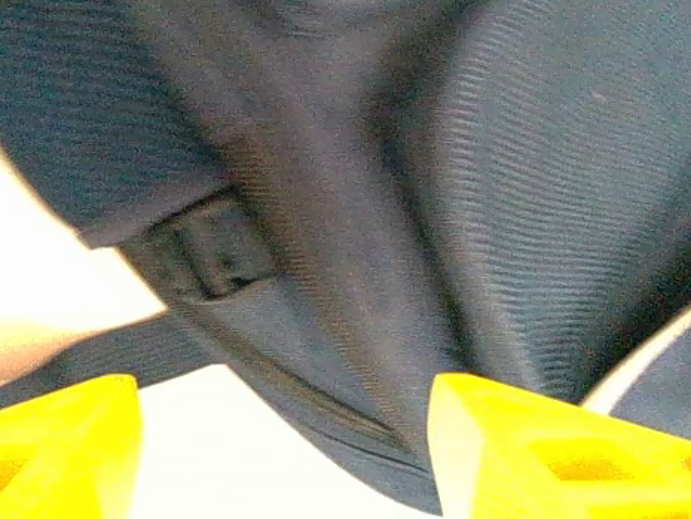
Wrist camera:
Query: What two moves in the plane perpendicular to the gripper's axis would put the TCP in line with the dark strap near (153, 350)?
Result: Left by 4.5 cm; down by 6.8 cm.
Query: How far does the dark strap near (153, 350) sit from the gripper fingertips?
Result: 12.2 cm.
